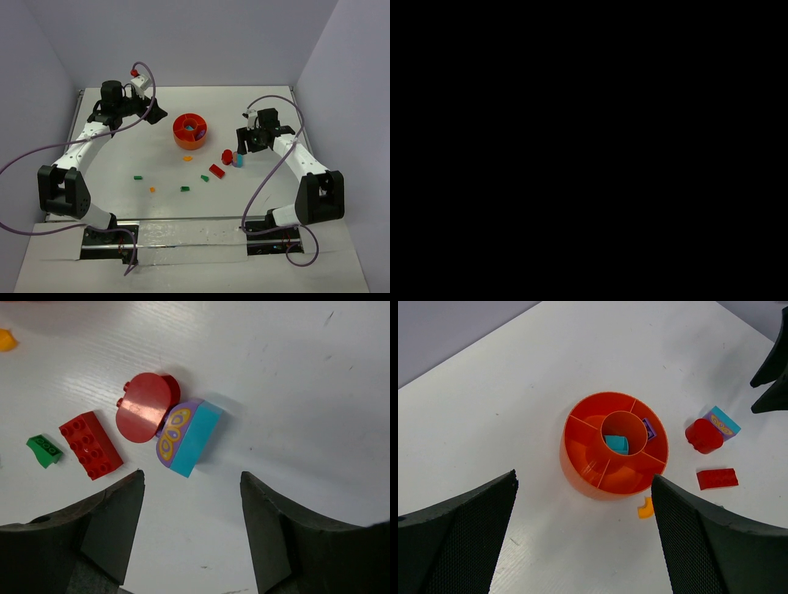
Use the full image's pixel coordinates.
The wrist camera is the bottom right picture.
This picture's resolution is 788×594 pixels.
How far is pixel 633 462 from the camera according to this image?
0.359 meters

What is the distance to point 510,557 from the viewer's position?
1.095 ft

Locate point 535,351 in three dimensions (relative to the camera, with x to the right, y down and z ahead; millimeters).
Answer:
(-109, -189, 463)

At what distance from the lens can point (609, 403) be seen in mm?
365

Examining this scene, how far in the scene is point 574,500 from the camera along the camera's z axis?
14.78 inches

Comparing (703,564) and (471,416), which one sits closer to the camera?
(703,564)

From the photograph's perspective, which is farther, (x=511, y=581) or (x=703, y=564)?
(x=511, y=581)

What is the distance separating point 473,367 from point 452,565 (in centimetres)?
42.6

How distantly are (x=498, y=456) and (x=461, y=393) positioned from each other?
0.135 m

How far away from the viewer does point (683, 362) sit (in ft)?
1.697

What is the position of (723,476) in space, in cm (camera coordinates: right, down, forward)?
(22.8, 4.8, 41.2)

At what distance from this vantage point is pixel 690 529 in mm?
89

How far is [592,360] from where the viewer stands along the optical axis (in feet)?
1.568

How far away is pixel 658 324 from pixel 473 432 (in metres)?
0.461

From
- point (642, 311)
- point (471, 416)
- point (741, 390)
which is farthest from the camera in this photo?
point (642, 311)

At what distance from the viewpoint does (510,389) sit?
42.5 cm

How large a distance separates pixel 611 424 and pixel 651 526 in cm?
18.0

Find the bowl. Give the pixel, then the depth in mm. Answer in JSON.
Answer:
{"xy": [570, 466], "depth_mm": 295}
